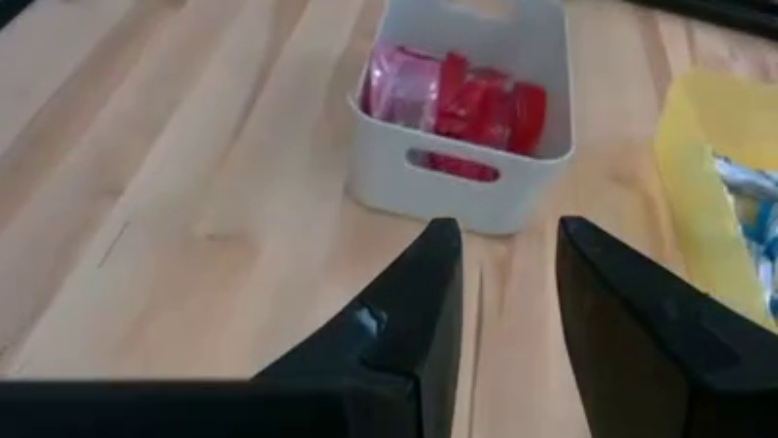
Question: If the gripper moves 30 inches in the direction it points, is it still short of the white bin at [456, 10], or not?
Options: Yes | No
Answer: No

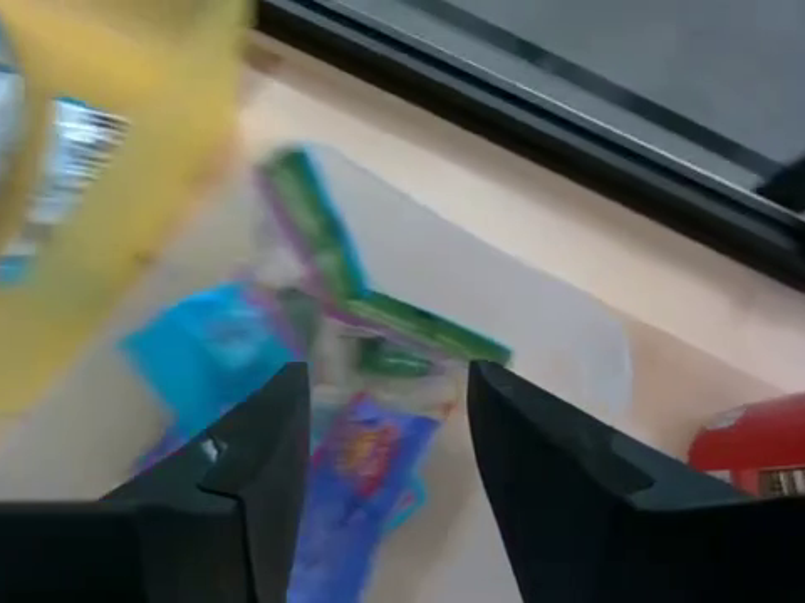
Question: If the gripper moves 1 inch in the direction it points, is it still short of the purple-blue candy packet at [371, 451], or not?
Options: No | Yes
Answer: Yes

